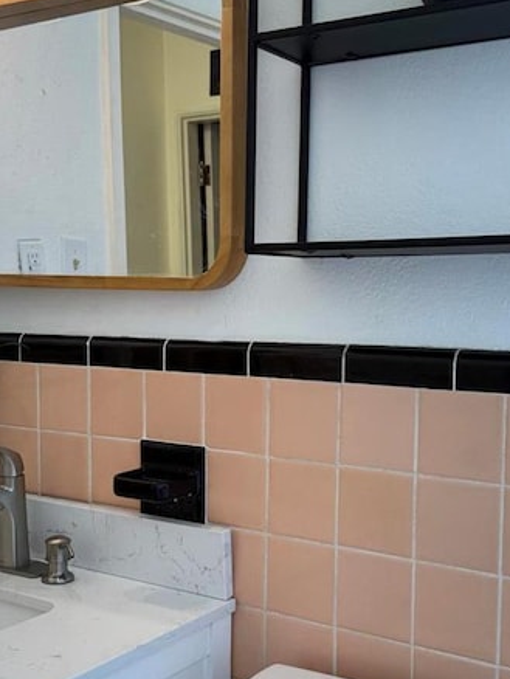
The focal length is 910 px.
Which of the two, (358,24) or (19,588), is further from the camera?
(19,588)

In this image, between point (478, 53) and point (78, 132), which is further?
point (78, 132)

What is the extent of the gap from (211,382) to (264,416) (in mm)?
101

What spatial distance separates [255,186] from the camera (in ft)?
4.02

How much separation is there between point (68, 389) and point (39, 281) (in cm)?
18

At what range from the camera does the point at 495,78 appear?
1.11 m

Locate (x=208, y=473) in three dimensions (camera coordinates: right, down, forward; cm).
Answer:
(-7, 20, 132)

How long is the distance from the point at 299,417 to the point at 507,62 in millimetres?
515

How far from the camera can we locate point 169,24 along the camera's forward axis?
133 cm

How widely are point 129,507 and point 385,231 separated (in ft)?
1.92

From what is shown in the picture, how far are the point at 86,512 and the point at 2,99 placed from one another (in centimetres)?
69

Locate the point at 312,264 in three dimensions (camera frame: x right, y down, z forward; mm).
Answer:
(78, -101, 1244)

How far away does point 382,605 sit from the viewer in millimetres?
1180

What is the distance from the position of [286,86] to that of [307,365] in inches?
14.9

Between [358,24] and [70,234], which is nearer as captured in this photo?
[358,24]

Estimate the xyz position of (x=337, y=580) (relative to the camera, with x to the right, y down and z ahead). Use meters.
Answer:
(0.11, 0.33, 1.21)

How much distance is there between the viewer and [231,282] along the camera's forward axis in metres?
1.31

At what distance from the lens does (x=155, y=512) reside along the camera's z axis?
4.45ft

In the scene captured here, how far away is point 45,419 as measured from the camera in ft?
4.92

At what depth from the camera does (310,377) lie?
1233 millimetres

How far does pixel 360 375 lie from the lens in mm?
1193
